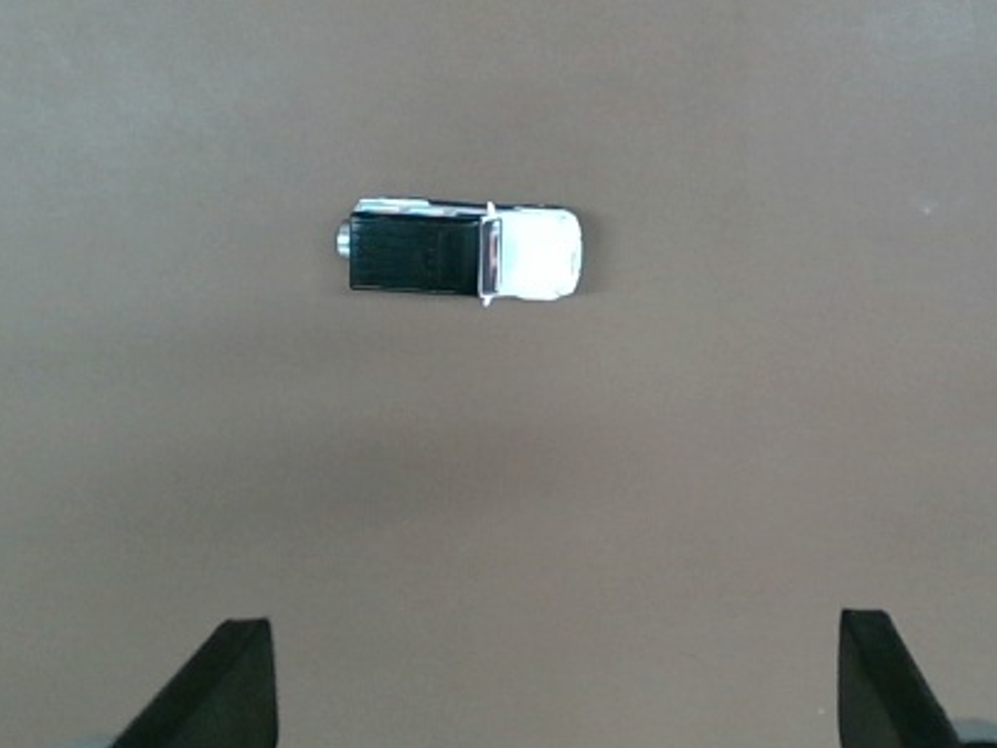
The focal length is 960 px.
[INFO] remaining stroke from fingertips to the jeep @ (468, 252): 35 centimeters
